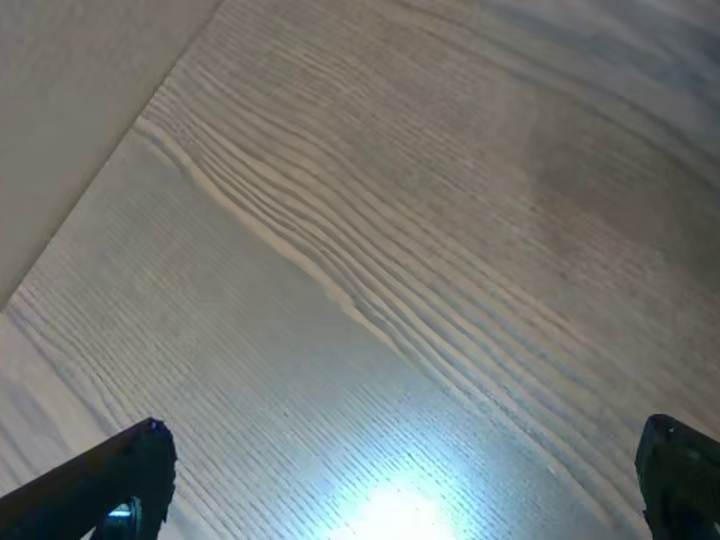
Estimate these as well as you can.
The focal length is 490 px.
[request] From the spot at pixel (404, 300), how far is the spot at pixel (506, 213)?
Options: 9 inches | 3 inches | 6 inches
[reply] 3 inches
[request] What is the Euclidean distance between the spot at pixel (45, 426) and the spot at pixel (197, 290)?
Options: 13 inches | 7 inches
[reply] 7 inches
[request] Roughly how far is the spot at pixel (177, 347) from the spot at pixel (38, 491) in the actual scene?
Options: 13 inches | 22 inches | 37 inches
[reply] 13 inches
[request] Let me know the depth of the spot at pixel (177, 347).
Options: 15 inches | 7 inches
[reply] 15 inches
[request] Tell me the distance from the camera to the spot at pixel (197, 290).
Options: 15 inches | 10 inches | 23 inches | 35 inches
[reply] 15 inches
